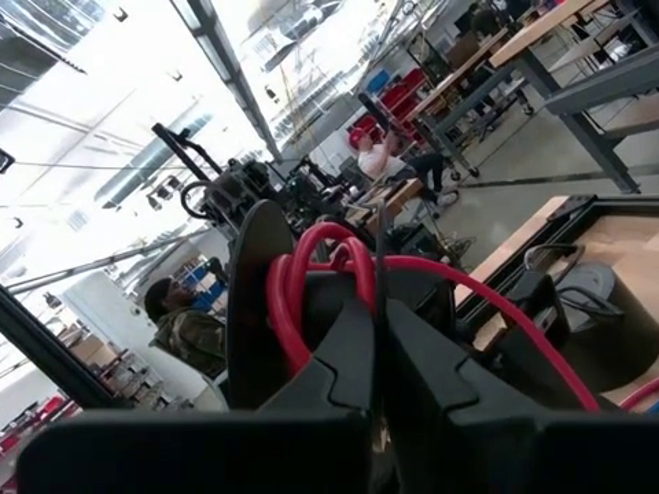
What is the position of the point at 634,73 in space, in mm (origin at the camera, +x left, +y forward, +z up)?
(-982, 1403, 558)

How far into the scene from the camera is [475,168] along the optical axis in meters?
4.87

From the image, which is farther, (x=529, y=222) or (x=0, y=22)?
(x=0, y=22)

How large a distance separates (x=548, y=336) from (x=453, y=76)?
15.884ft

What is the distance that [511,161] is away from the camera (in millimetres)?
4289

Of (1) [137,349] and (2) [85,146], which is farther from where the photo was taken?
(1) [137,349]

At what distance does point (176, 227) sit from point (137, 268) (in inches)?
25.49

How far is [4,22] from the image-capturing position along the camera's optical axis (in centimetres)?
212.7

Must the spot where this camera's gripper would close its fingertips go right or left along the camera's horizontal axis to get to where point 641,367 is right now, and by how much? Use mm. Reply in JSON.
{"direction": "right", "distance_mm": 261}

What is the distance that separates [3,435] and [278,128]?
13.547 ft

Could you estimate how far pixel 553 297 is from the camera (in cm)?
28.0

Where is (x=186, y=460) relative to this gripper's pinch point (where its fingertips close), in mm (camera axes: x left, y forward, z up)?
(23, -74, 1)

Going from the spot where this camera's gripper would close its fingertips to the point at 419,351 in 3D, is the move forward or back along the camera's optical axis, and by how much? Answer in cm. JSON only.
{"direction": "back", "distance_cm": 3.2}

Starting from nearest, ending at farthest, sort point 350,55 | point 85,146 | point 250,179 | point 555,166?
1. point 250,179
2. point 555,166
3. point 85,146
4. point 350,55

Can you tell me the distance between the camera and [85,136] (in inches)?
161.62

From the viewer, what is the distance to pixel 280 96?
527.2 centimetres

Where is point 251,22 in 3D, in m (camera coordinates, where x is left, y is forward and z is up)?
(0.803, 4.575, 2.326)

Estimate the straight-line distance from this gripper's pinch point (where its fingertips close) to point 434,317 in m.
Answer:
0.15

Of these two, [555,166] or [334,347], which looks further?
[555,166]

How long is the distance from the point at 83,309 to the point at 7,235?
108.1 cm

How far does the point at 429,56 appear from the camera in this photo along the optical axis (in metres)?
5.16

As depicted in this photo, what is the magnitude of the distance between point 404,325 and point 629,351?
384 mm

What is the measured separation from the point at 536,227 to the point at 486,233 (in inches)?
104.28

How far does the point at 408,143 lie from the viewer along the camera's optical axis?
507.8 centimetres

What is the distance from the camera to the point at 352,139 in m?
5.22

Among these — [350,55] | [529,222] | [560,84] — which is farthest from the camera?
[350,55]

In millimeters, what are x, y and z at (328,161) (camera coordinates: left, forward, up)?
(8, 5302, 1024)
